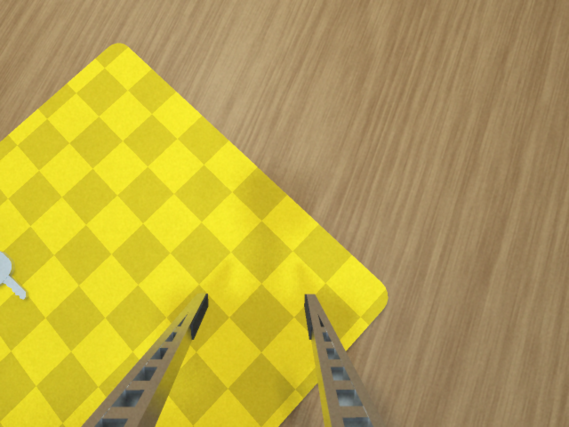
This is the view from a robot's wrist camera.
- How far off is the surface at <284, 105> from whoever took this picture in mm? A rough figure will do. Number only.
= 240
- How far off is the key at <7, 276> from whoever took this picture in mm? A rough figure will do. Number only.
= 222
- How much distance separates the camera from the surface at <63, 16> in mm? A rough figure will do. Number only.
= 273
